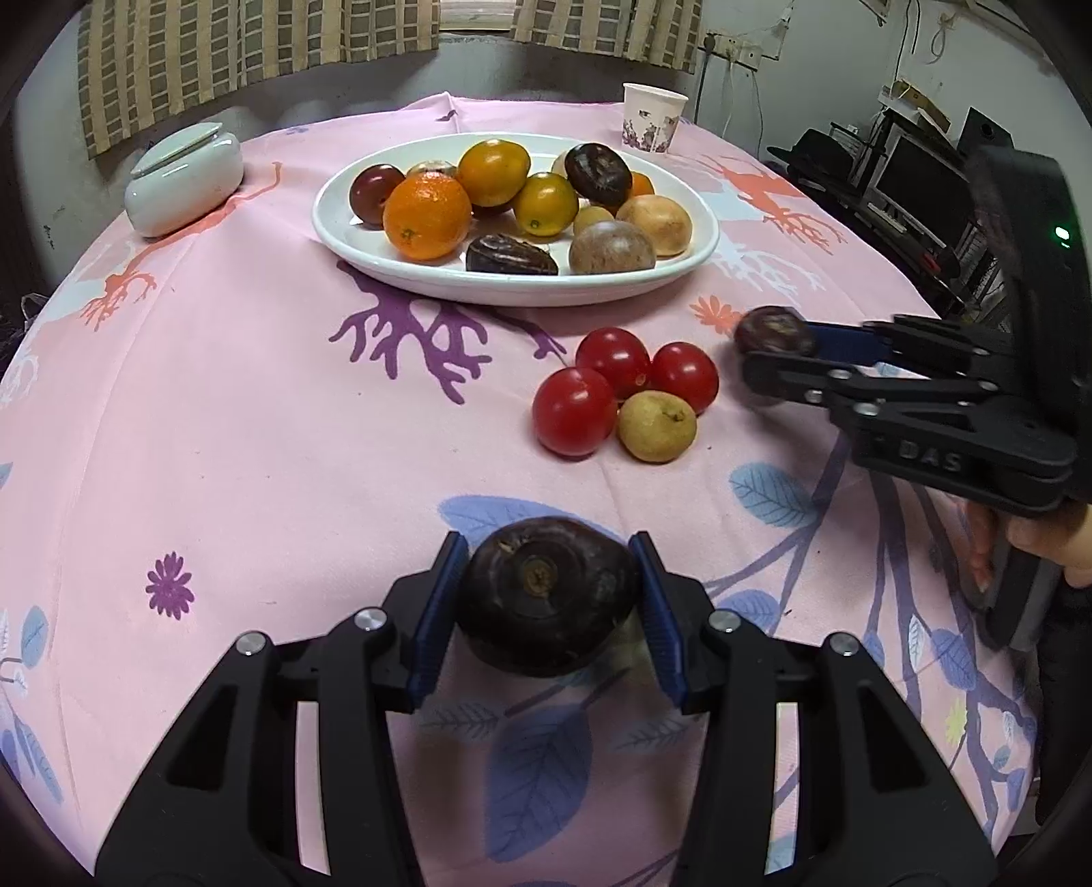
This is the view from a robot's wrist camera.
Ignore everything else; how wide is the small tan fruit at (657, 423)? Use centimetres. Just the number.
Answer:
2.8
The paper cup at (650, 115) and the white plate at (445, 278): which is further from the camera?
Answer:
paper cup
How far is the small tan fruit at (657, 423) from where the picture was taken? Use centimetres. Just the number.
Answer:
13.8
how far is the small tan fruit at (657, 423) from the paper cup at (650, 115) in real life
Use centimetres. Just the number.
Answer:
38.5
